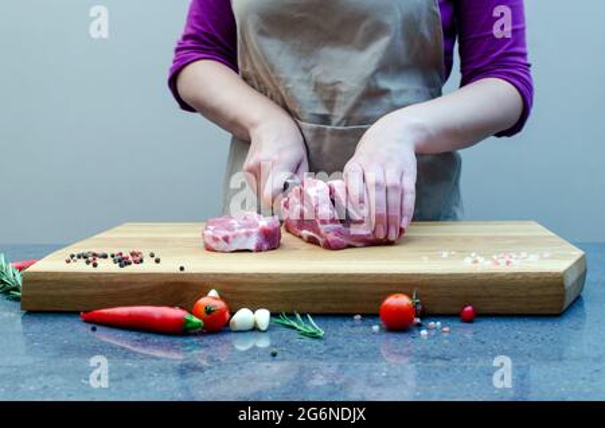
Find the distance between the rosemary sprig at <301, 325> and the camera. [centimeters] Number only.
125.4

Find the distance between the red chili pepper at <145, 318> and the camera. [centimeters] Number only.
123.9

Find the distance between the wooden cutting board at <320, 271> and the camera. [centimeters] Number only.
130.6

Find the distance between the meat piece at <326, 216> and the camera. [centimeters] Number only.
145.8

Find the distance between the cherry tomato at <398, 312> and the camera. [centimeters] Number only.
122.6

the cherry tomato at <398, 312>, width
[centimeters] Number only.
3.3

